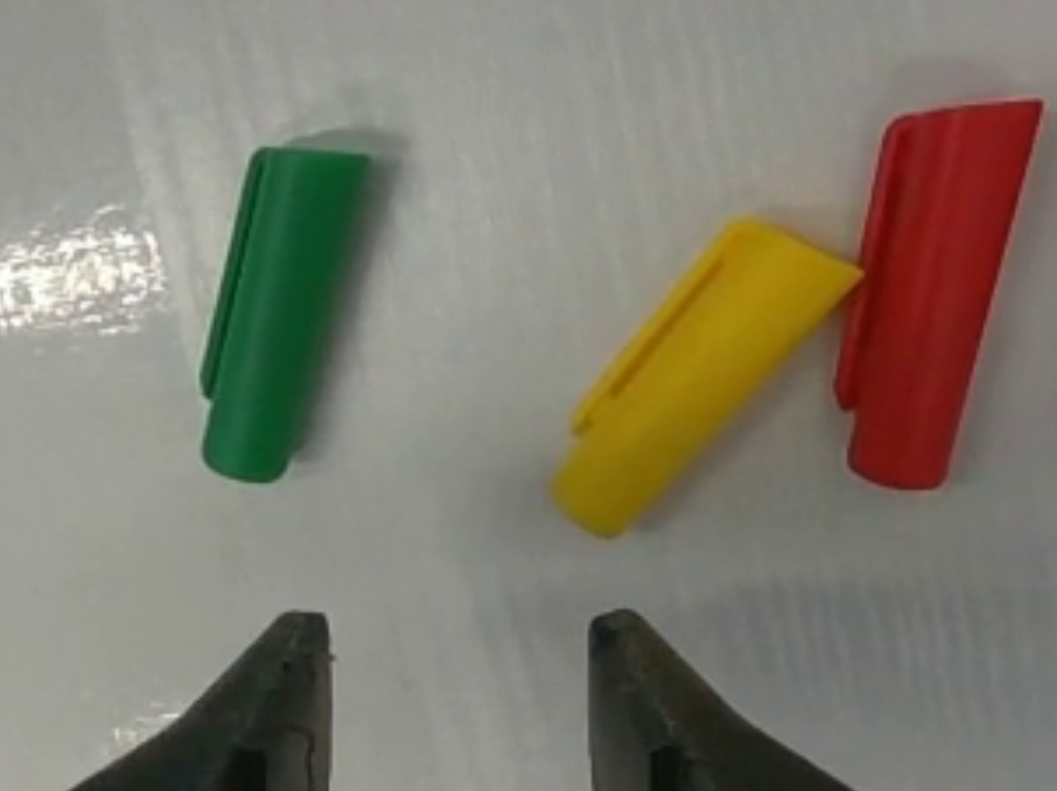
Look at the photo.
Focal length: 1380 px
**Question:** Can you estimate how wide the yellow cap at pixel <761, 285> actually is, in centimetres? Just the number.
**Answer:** 1.3

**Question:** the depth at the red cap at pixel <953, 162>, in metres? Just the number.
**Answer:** 0.138

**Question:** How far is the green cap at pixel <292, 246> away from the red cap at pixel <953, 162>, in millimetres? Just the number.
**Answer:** 72

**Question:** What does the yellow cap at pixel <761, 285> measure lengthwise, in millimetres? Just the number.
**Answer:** 40

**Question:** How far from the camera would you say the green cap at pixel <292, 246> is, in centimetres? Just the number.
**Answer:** 15.7

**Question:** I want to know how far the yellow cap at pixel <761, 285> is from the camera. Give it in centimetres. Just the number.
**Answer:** 14.7

